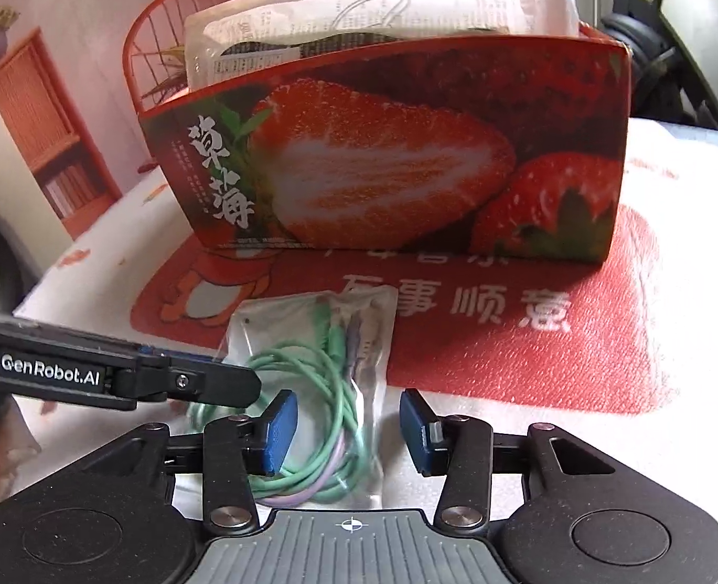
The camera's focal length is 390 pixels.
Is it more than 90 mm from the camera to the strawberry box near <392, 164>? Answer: Yep.
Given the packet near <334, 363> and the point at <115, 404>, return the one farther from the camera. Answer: packet near <334, 363>
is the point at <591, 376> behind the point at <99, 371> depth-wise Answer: Yep.
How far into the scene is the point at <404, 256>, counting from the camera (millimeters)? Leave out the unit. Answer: 249
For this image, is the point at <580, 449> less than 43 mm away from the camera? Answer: Nope.
